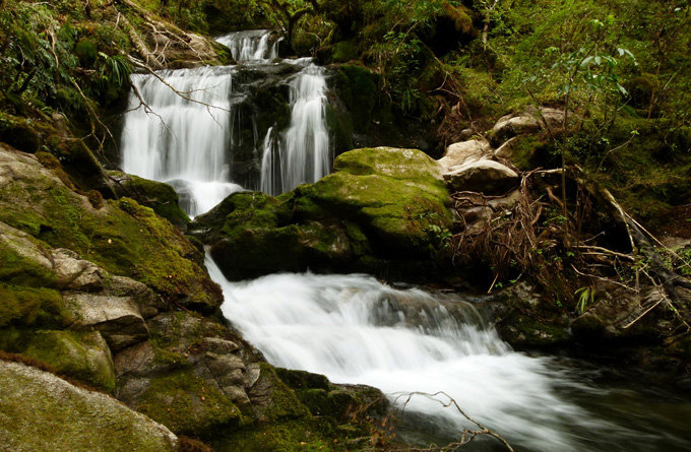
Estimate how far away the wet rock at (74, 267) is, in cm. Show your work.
Edges: (53, 271), (104, 271)
True size ≈ 32.1 cm
Size in the image = 104 − 53 = 51 px
Focal length ≈ 390 px
Distance = focal length × true size ÷ size in the image = 390 × 32.1 ÷ 51 = 245.5 cm
